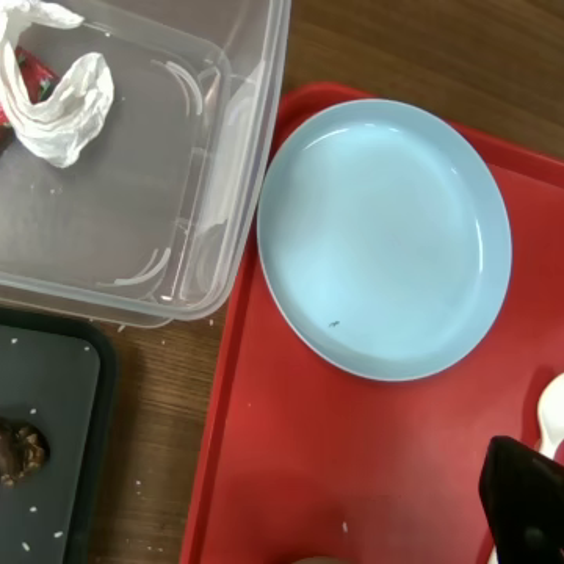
- L/R of the brown food scrap w.r.t. gripper: Left
- jaw tips to the round light blue plate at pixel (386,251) forward along the gripper's axis: 25.1 centimetres
- TCP advance needed to reach the brown food scrap: 13.1 centimetres
